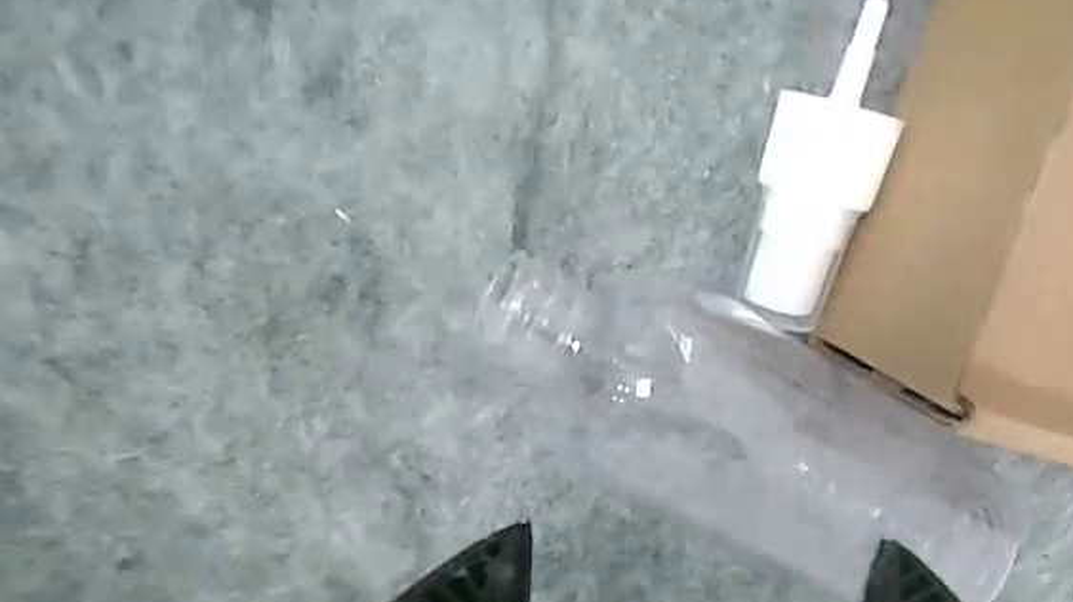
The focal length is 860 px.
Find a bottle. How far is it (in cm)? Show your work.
Pixel: (727, 421)
Opposite edges: (700, 525), (793, 339)
Size in pixels = √((793 - 700)² + (525 - 339)²) = 208 px
Physical size ≈ 4.8 cm
Depth = focal length × physical size / size in pixels = 860 × 4.8 / 208 = 19.8 cm
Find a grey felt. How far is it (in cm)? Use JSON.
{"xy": [252, 427], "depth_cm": 16.5}
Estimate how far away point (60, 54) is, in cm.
13.7
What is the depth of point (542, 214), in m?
0.167
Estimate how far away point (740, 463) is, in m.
0.199
